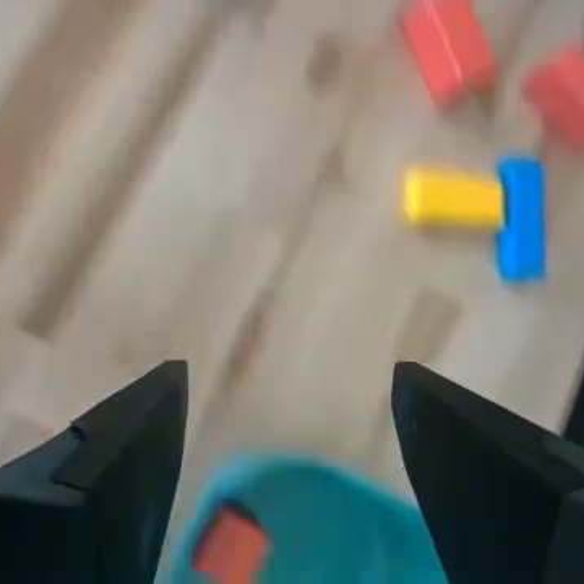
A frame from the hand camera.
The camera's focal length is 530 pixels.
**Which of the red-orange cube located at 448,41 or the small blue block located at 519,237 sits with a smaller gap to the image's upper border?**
the red-orange cube

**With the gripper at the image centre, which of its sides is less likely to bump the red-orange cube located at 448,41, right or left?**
left

